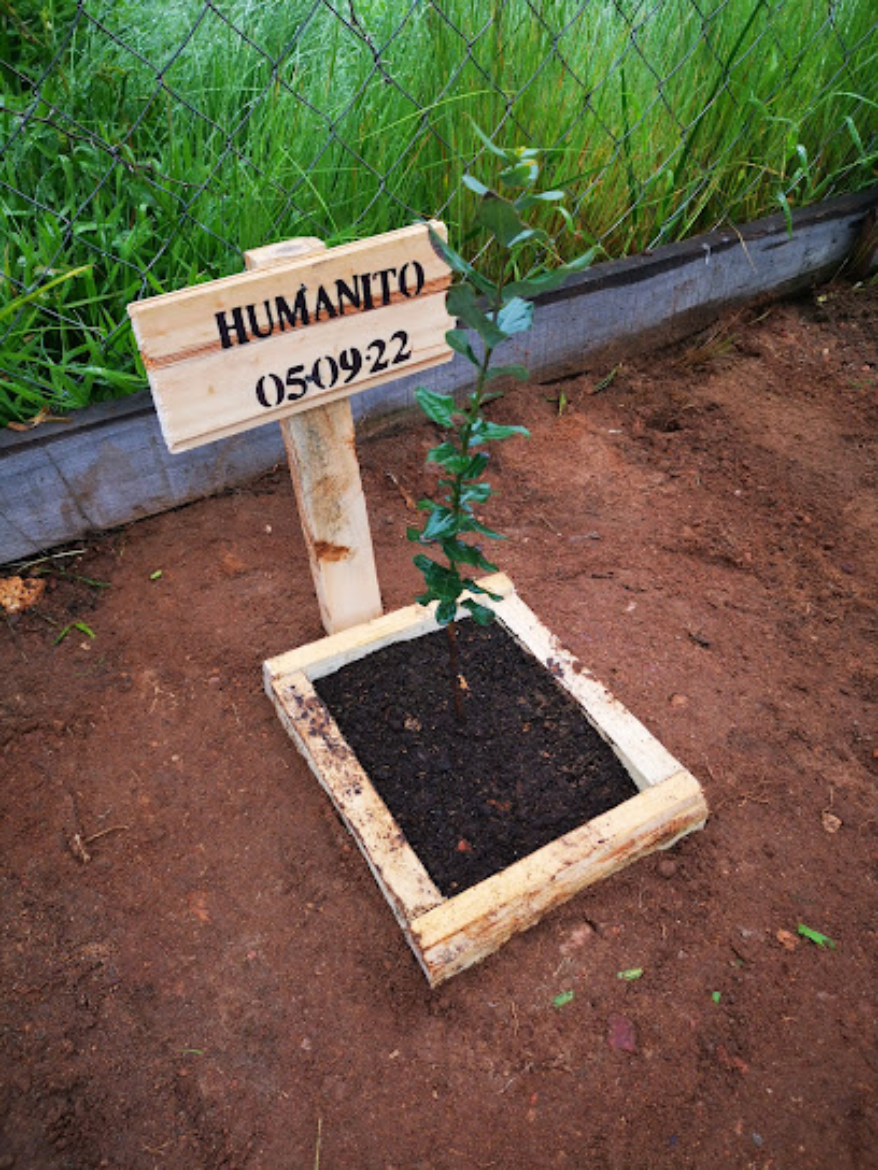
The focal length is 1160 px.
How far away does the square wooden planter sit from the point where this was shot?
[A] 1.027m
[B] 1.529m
[A]
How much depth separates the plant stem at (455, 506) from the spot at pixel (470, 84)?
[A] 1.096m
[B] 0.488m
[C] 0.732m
[B]
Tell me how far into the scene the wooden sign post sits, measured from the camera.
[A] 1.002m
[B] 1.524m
[A]
